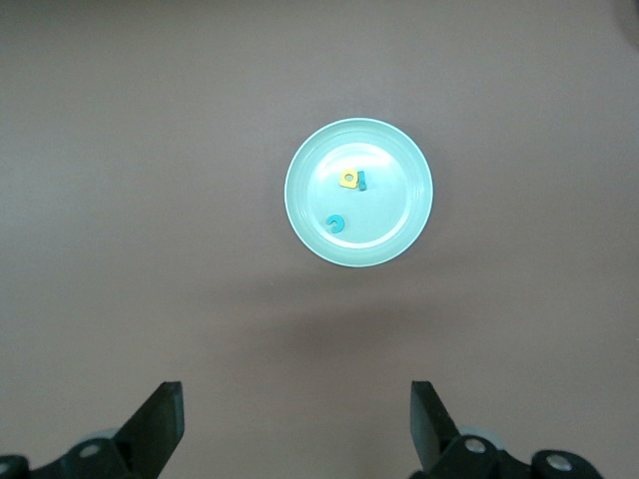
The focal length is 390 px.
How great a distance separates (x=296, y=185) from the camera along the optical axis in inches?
20.63

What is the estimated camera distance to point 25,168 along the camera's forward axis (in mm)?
556

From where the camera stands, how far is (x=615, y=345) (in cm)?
55.0

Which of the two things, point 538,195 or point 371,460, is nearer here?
point 538,195

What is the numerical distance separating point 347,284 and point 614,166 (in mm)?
396

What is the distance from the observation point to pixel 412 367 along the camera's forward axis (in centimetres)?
56.9

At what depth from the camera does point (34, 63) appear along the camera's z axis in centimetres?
53.5

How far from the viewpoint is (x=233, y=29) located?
516mm

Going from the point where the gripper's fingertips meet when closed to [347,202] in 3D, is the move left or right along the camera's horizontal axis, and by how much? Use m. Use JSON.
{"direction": "right", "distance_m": 0.045}

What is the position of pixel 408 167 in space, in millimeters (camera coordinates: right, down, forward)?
(115, -103, 518)

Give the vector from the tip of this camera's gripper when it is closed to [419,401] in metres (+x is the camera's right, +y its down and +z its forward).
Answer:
(0.044, -0.007, -0.030)

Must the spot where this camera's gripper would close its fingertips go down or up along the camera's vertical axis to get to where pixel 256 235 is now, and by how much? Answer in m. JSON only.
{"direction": "up", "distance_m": 0.075}

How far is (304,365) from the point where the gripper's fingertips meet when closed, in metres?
0.430

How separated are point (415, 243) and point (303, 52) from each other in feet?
0.993

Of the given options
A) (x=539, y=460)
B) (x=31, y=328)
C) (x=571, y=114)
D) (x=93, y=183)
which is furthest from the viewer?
(x=31, y=328)

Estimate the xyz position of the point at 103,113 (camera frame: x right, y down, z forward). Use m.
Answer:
(-0.309, -0.184, 0.540)

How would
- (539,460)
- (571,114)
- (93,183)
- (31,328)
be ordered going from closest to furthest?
(539,460)
(571,114)
(93,183)
(31,328)

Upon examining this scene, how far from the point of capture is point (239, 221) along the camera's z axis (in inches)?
21.73

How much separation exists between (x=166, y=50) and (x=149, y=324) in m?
0.393

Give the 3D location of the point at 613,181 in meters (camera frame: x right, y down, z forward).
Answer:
(0.395, -0.085, 0.520)

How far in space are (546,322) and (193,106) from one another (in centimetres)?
58.5

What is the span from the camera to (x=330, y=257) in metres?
0.530

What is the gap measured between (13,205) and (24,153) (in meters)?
0.079

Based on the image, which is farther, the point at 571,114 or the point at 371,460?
the point at 371,460

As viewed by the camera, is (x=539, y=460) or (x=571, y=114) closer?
(x=539, y=460)

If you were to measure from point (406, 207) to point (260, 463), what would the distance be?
45.5cm

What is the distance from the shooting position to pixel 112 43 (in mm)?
526
